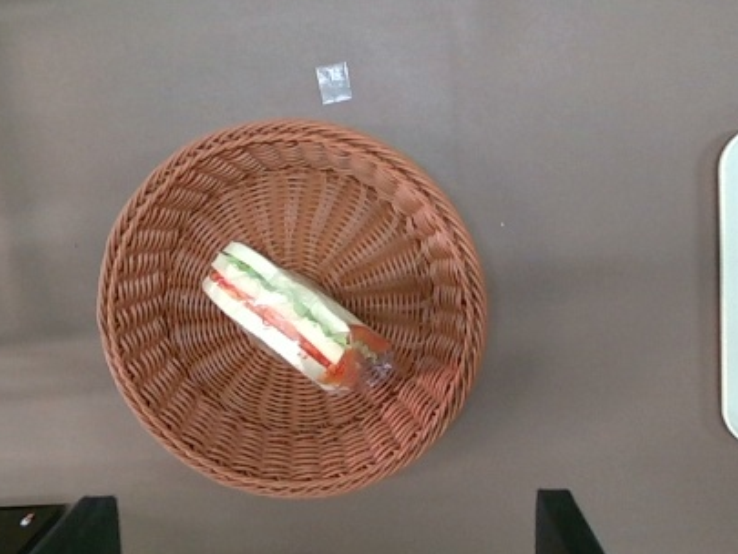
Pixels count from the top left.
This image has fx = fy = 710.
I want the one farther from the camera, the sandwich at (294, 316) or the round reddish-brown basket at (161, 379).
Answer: the round reddish-brown basket
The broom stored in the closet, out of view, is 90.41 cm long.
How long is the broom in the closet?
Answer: The broom in the closet is 90.41 cm long.
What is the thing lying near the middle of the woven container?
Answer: A wrapped sandwich
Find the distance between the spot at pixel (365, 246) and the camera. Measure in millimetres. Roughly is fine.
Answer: 567 mm
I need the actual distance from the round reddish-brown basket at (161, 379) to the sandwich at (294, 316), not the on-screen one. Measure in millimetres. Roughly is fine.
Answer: 152 mm
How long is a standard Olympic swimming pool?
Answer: A standard Olympic swimming pool is 50 metres long.
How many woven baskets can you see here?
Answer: One
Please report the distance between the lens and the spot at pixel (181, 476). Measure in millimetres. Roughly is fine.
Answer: 625 mm
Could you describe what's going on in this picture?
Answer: A round, reddish-brown woven basket sits on a plain grey-brown surface with a wrapped sandwich inside it. A small shiny clear piece lies just beyond the basket, and a white edge of something shows at the right. Dark gripper parts poke in along the bottom.
